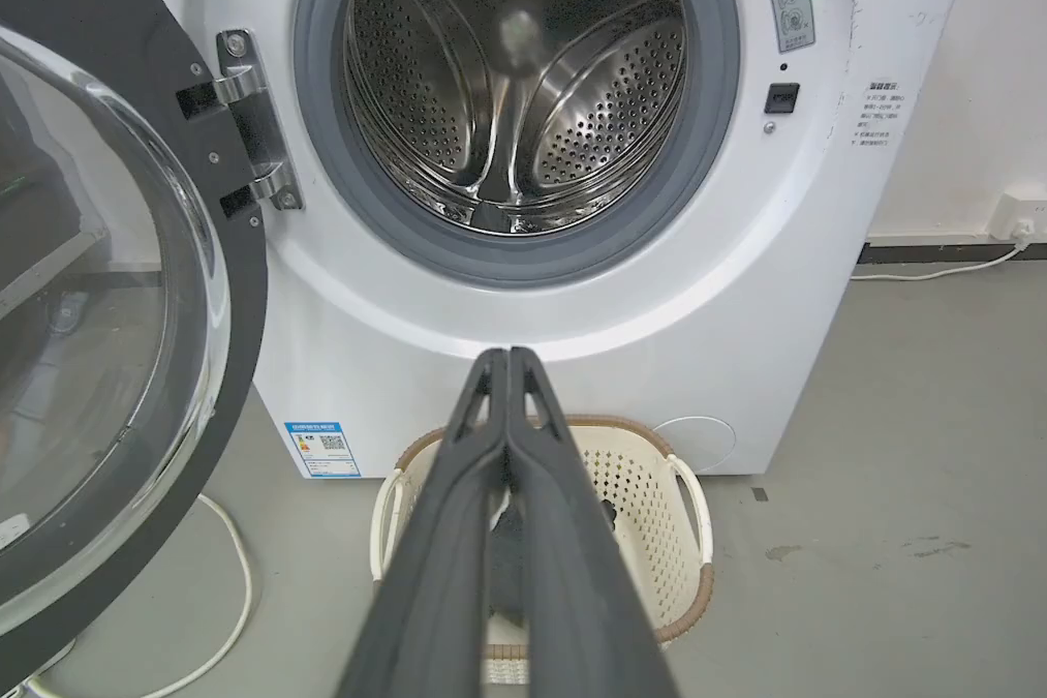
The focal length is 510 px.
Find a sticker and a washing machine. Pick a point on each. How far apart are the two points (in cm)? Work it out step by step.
Sticker: pixel (881, 120), depth ≈ 36.7 cm
Washing machine: pixel (298, 182), depth ≈ 42.9 cm
Difference across the image ≈ 46.2 cm
Depth difference = 42.9 - 36.7 = 6.2 cm
Total distance = sqrt(difference across the image^2 + depth difference^2) = sqrt(46.2^2 + 6.2^2) = 46.6 cm
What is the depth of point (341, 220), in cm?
45.6
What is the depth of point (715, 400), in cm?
55.6
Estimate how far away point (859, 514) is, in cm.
62.3
